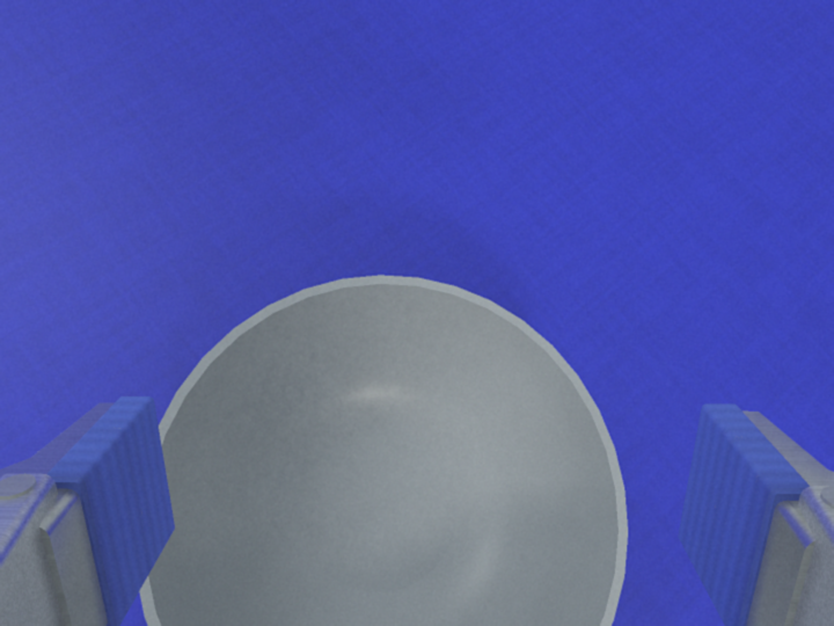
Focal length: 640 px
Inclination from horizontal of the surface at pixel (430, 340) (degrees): 58
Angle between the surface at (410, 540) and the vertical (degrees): 90
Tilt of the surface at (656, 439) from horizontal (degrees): 0
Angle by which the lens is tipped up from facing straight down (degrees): 20
